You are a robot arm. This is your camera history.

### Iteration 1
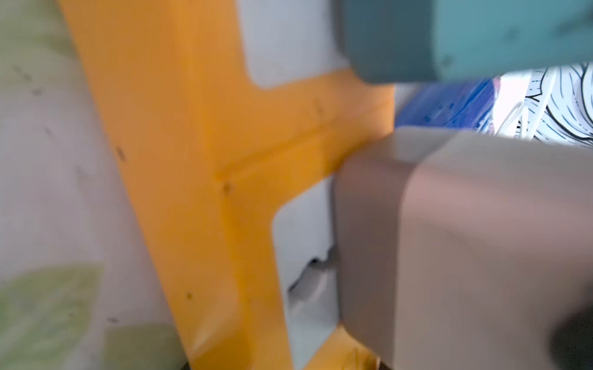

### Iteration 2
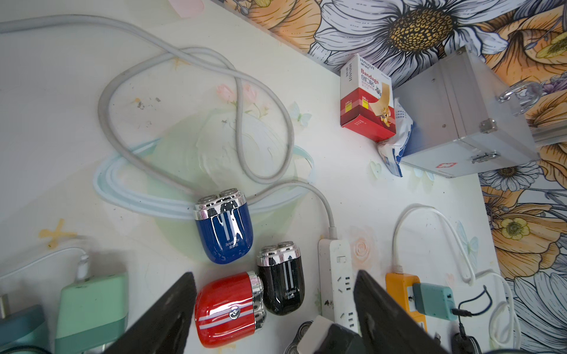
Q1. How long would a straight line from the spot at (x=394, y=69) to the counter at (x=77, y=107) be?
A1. 21.2 in

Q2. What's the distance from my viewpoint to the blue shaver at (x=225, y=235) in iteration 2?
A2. 8.1 in

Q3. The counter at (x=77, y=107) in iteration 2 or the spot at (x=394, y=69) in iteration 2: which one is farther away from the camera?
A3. The spot at (x=394, y=69) in iteration 2

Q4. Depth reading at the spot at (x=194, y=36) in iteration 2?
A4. 11.2 in

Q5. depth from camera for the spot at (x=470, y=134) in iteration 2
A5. 12.9 in

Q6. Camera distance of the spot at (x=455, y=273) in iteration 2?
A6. 18.2 in

